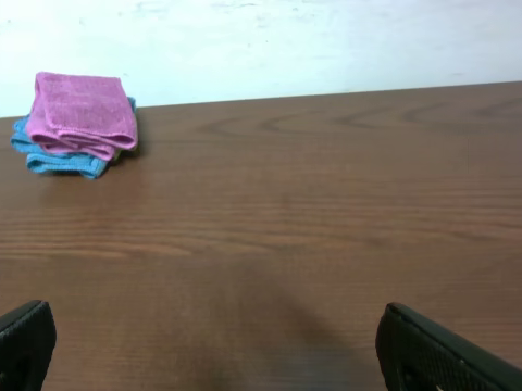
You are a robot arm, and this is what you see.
required jaw opening for the purple cloth @ column 83, row 115: 12 cm
depth to the purple cloth @ column 83, row 115: 42 cm
